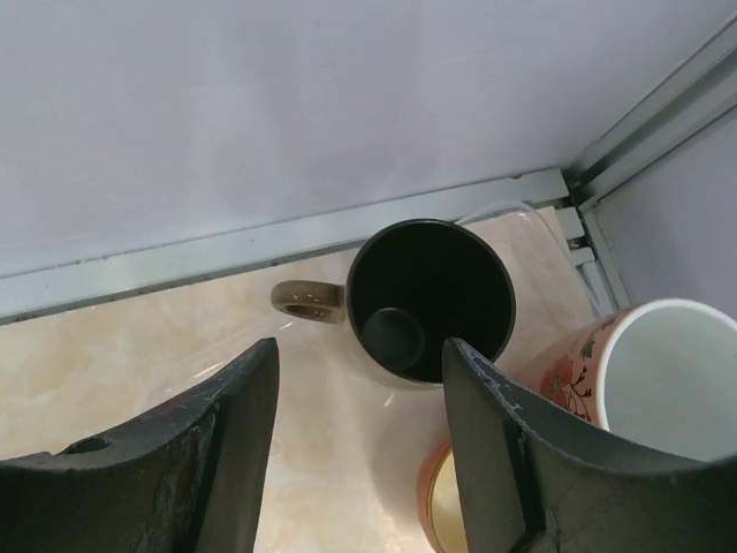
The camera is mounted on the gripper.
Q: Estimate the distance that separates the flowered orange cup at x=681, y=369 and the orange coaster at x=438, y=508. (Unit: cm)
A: ~12.3 centimeters
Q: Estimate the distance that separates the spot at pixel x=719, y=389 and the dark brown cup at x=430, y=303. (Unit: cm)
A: ~13.1 centimeters
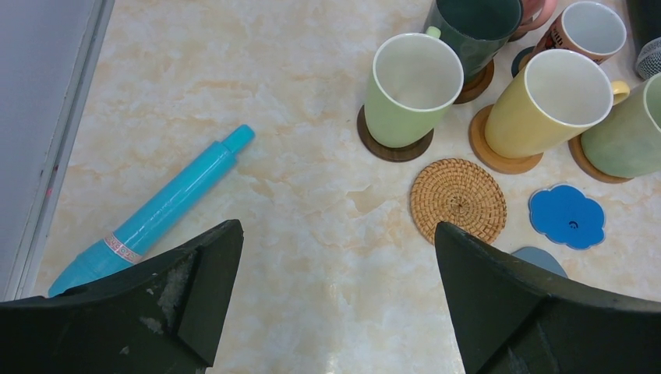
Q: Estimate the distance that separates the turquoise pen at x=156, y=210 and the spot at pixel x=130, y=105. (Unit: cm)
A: ~14.8 centimeters
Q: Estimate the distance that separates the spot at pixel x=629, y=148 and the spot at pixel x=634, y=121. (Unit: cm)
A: ~3.0 centimeters
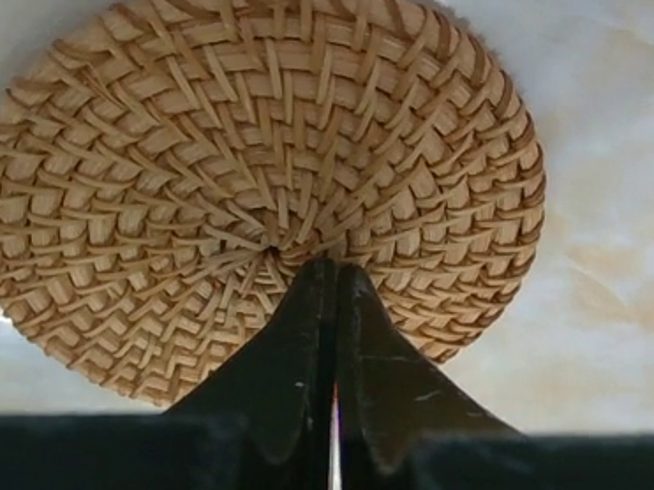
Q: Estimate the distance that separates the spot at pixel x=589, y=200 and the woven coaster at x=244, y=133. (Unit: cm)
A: ~7.1 centimeters
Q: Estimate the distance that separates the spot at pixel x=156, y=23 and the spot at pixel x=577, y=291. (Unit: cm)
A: ~10.8 centimeters
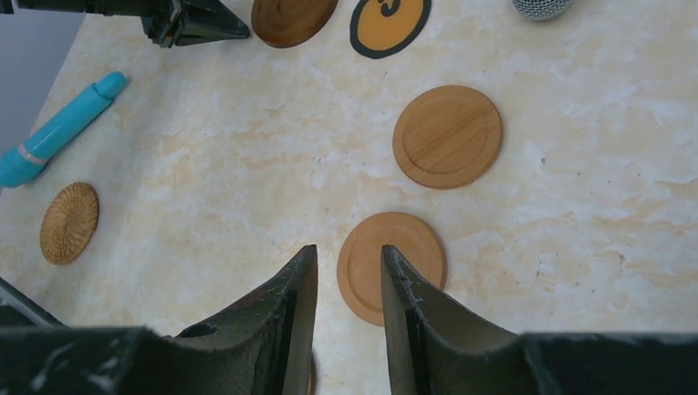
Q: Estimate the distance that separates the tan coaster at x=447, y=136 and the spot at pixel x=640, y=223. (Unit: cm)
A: ~14.7 centimeters
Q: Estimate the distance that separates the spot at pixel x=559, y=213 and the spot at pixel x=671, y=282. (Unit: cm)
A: ~7.6 centimeters
